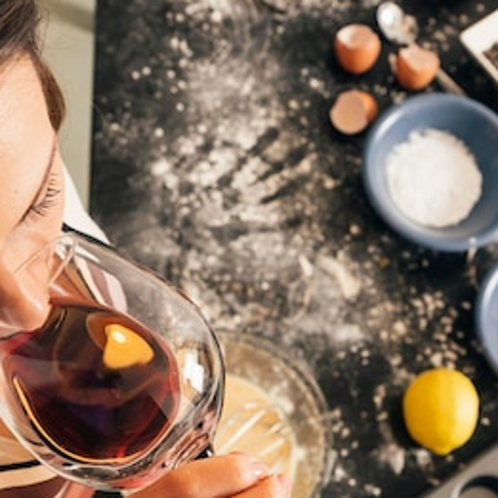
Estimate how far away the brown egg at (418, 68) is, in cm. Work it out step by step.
Opposite edges: (391, 68), (439, 68)
True size ~ 6.1 cm
Apparent size = 439 - 391 = 48 px
Focal length ~ 1040 px
Distance = focal length * true size / apparent size = 1040 * 6.1 / 48 = 132.2 cm
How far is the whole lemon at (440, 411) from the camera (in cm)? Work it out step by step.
Opposite edges: (440, 367), (440, 456)
True size ~ 10.2 cm
Apparent size = 456 - 367 = 89 px
Distance = focal length * true size / apparent size = 1040 * 10.2 / 89 = 119.2 cm
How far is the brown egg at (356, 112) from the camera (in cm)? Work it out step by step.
Opposite edges: (329, 112), (377, 112)
True size ~ 6.1 cm
Apparent size = 377 - 329 = 48 px
Distance = focal length * true size / apparent size = 1040 * 6.1 / 48 = 132.2 cm
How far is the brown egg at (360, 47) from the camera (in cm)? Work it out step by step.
Opposite edges: (357, 23), (357, 76)
True size ~ 6.7 cm
Apparent size = 76 - 23 = 53 px
Distance = focal length * true size / apparent size = 1040 * 6.7 / 53 = 131.5 cm
